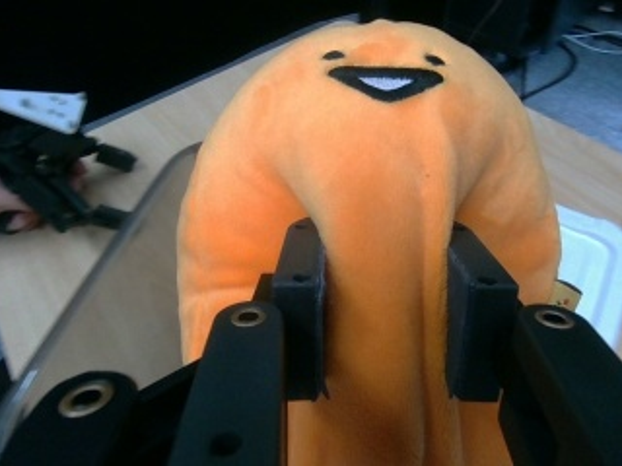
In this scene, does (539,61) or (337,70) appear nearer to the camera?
(337,70)

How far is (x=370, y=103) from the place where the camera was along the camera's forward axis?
92mm

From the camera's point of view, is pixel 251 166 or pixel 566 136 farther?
pixel 566 136

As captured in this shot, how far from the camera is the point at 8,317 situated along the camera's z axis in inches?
15.29

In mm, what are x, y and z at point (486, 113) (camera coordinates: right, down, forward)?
(45, -30, 105)

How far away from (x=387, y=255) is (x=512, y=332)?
2.7 cm

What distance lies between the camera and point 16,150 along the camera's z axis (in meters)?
0.384

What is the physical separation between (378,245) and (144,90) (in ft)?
2.489

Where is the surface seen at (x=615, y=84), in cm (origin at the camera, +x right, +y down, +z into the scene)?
(113.7, -55.6, 150.6)

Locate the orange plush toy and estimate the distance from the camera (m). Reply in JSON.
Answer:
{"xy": [380, 183], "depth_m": 0.086}

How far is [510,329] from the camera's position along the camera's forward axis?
0.075m

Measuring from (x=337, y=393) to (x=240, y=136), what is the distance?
0.221 feet

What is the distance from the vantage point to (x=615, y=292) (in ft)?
1.093

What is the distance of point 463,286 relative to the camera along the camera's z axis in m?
0.077

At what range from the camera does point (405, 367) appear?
8.7cm

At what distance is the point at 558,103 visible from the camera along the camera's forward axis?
4.805 ft

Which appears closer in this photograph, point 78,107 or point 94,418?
point 94,418
